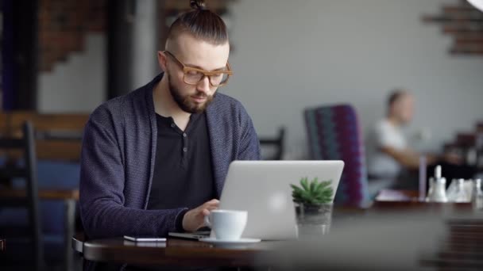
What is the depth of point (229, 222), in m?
2.346
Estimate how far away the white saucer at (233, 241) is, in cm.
237.7
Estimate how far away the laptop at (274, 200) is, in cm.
247.7
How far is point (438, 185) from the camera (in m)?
4.282
